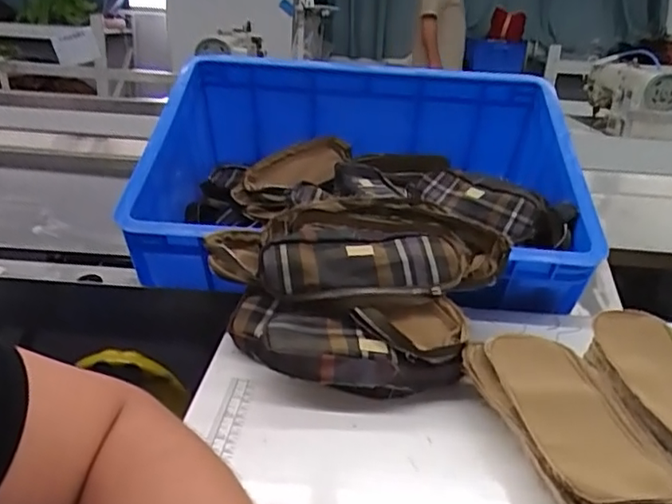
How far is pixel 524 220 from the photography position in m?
0.691

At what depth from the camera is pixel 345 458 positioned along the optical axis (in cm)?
44.5

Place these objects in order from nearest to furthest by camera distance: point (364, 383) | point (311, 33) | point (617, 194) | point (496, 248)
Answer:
point (364, 383), point (496, 248), point (617, 194), point (311, 33)

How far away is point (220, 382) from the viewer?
19.93 inches

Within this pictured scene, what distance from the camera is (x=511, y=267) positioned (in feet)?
2.012

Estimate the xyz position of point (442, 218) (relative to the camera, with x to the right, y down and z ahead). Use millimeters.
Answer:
(104, -33, 586)

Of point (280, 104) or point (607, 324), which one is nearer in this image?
point (607, 324)

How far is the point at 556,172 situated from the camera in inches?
37.49

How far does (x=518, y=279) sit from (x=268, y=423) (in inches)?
12.48

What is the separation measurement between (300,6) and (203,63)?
849 mm

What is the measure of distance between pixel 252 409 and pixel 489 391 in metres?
0.188

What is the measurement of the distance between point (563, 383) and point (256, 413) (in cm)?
23.7

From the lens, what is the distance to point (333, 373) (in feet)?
1.560

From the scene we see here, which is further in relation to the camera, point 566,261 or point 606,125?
point 606,125

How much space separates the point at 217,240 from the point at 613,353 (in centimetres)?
37.2

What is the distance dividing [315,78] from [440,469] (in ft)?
1.832

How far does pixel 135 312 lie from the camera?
67.2 cm

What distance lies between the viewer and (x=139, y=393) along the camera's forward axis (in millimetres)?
354

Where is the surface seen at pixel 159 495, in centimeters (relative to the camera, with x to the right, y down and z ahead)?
(-8.6, 11.8, 28.8)

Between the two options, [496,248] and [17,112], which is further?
[17,112]

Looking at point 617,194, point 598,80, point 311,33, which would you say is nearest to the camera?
point 617,194

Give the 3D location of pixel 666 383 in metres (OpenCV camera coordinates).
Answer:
(0.260, 0.103, 0.468)

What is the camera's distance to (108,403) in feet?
1.084
